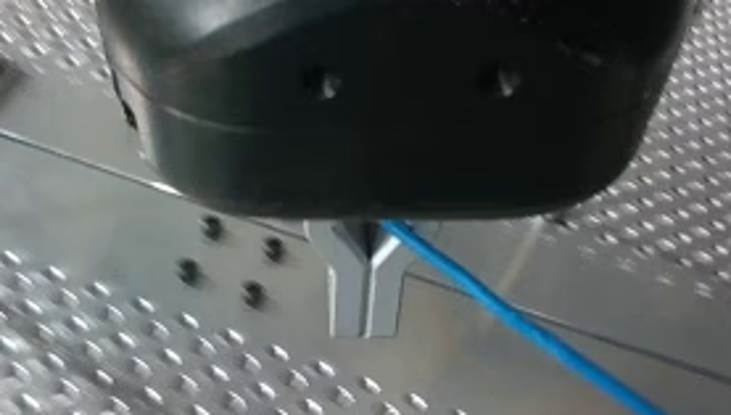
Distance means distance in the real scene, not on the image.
The distance of the point at [257, 350] from the point at [663, 104] is about 0.341 m.
Of the point at [275, 395] and the point at [661, 331], the more remote from the camera is the point at [661, 331].
Of the point at [54, 358] and the point at [157, 236], the camera is farther from the point at [157, 236].
The image puts the point at [257, 350] at a depth of 0.328 m.
Along the optical axis, the point at [663, 104] is offset behind the point at [9, 120] by 0.148 m.
The point at [157, 236] and the point at [661, 331] are 0.242 m apart.
